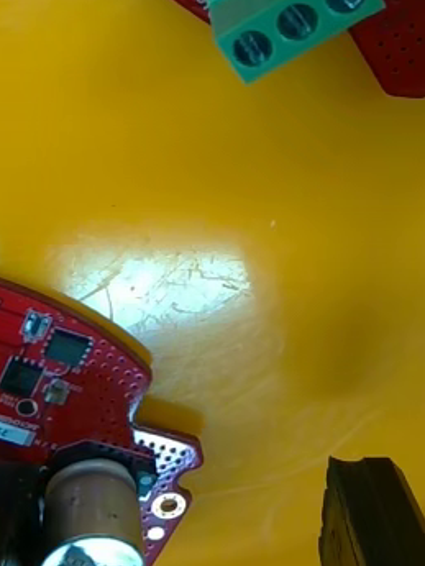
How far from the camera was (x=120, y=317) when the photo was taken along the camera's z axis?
10.3 cm

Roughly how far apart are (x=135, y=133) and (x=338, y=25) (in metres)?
0.034

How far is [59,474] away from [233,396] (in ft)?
0.104

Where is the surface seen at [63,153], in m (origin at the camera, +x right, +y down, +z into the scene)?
(-0.020, -0.017, 0.084)

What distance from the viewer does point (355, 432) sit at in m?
0.126

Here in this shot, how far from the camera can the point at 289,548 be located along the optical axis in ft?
0.487

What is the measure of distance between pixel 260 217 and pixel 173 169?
0.015 metres

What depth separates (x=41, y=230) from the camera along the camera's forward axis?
91 millimetres

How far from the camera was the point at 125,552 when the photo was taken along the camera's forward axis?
10.3 cm

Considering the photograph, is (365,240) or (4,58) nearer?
(4,58)

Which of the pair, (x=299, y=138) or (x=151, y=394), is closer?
(x=299, y=138)

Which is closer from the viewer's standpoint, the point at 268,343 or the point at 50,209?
the point at 50,209

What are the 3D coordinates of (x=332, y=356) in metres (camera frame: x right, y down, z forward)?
(0.020, 0.012, 0.113)

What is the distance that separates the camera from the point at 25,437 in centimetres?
10.9

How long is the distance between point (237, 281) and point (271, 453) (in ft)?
0.139

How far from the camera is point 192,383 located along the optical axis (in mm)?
114

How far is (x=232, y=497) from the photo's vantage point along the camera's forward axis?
135 millimetres

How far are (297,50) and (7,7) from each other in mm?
36

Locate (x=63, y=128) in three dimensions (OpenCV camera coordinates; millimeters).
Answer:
(-19, -20, 81)

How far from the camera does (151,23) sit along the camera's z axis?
0.074 meters

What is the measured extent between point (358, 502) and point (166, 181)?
0.173ft
